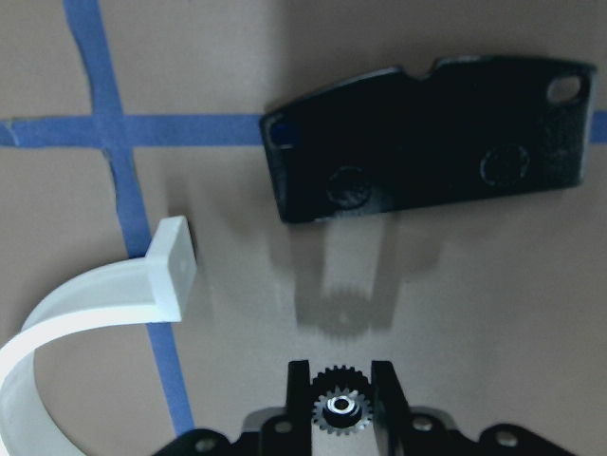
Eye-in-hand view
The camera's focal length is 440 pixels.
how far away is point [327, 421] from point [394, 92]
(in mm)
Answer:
about 110 millimetres
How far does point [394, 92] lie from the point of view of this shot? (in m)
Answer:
about 0.12 metres
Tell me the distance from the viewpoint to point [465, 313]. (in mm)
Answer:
about 163 millimetres
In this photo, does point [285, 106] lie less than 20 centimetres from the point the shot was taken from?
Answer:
yes
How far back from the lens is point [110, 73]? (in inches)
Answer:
about 5 inches
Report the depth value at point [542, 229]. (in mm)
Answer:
about 145 millimetres
